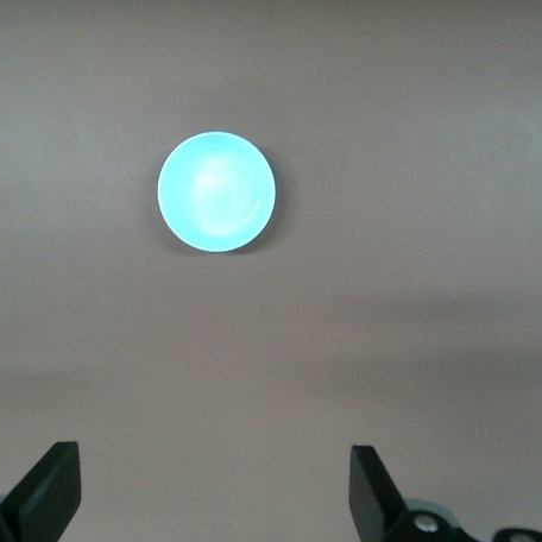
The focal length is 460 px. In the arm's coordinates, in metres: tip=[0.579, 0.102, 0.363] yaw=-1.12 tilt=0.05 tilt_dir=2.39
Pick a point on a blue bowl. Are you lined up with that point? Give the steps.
Blue bowl: pixel (215, 191)
Where the gripper would land: (252, 296)
Error right in the image ≈ -0.039 m
Error up in the image ≈ 0.117 m
Image right, in the arm's axes = (cos(yaw), sin(yaw)) = (cos(-1.12), sin(-1.12)) = (0.436, -0.900)
Image up, in the arm's axes = (-sin(yaw), cos(yaw)) = (0.900, 0.436)
Move = error right × image right + error up × image up = -0.039 × (0.436, -0.900) + 0.117 × (0.900, 0.436) = (0.088, 0.086) m
Goal = tip + move = (0.579, 0.102) + (0.088, 0.086) = (0.667, 0.188) m
Length of the move = √(0.088² + 0.086²) = 0.123 m
Lined up (within 0.02 m)? 0.123 ≥ 0.02, so no
